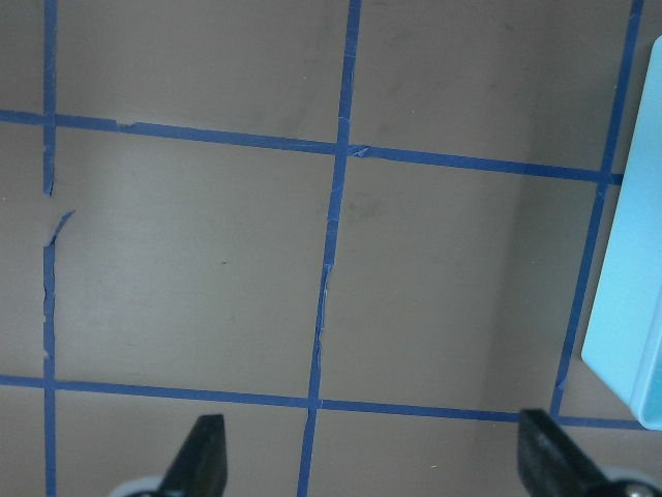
I need to center on the bin near (629, 280). Shift left or right?
Right.
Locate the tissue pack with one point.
Not visible.
